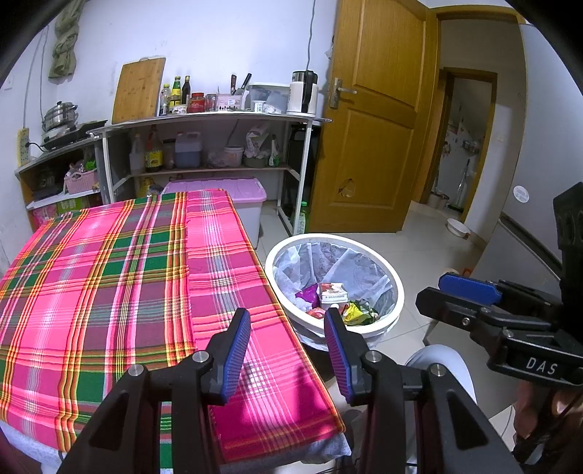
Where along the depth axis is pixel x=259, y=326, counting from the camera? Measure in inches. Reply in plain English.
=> I'd estimate 9.1 in.
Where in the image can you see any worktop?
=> x=109, y=276
